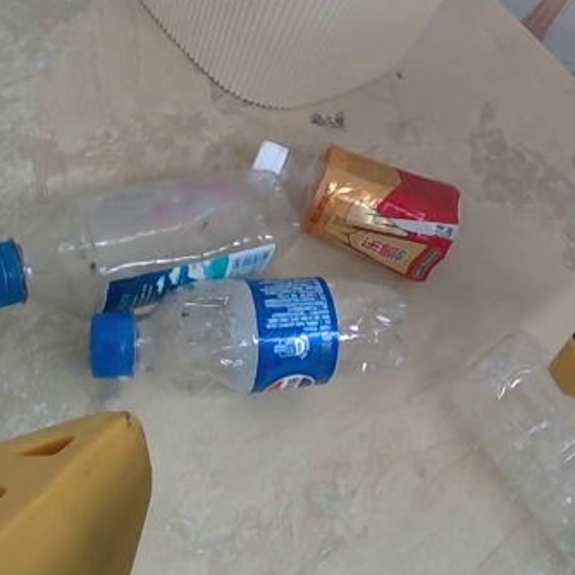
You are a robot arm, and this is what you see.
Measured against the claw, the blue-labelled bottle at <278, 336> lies left.
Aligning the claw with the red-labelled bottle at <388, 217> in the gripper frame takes 0.4cm to the left and 11.9cm down.
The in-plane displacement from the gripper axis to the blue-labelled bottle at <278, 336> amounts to 5.5cm to the left and 13.2cm down.
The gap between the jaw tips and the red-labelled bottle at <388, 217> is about 30.9cm.
